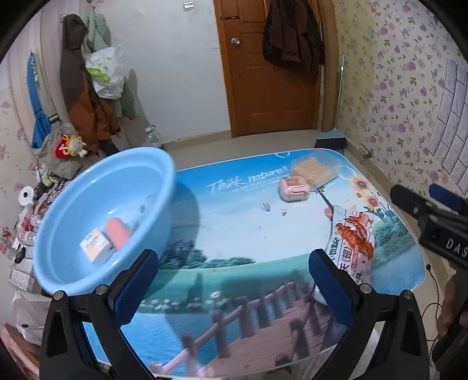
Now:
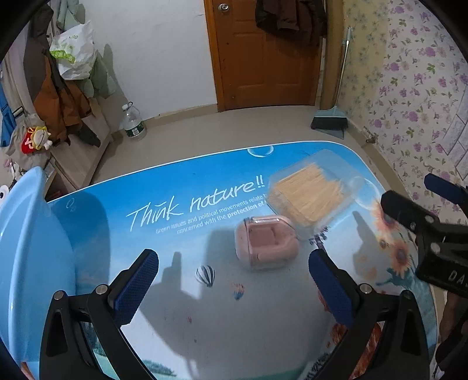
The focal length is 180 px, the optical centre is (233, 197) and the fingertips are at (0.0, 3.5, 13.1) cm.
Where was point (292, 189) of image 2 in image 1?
[304, 168]
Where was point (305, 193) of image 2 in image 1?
[311, 170]
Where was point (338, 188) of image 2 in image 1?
[328, 169]
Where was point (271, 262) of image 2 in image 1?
[300, 195]
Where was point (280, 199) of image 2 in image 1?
[298, 173]
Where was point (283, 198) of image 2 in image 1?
[300, 172]
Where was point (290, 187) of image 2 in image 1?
[303, 167]
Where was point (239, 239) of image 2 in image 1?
[280, 187]
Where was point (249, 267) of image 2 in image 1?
[287, 200]
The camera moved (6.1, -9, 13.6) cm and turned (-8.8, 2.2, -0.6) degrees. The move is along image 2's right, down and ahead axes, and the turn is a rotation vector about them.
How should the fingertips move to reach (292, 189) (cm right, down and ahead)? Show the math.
Match in image 1: (304, 168)
Lens distortion: small
Corrected for the turn = (304, 168) rotated by (8.8, -2.2, 0.6) degrees = (299, 140)
Parallax in y = 140 - 189 = -49 px
Pixels from centre = 140 - 197 = -57 px
Depth = (focal length · move down - pixels from centre · move ahead) / parallax = (180 · (-9) - (-57) · 13.6) / (-49) = (-1620 - (-775.2)) / (-49) = -844.8 / (-49) = 17.2 cm
Right of the camera ≈ 5.9 cm
Down from the camera ≈ -0.8 cm
Offset = (right, down, depth) - fingertips = (5.9, -0.8, 17.2) - (0.0, 3.5, 13.1) = (5.9, -4.3, 4.1) cm
Would closing now pinch that exact spot? no
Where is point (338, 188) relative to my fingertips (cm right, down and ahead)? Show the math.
Match in image 1: (328, 169)
Lens distortion: too large to triangulate
Depth by eye ≈ 16.9 cm
Right of the camera ≈ 11.2 cm
Down from the camera ≈ -1.0 cm
Offset = (right, down, depth) - fingertips = (11.2, -1.0, 16.9) - (0.0, 3.5, 13.1) = (11.2, -4.5, 3.8) cm
Would closing now pinch that exact spot? no
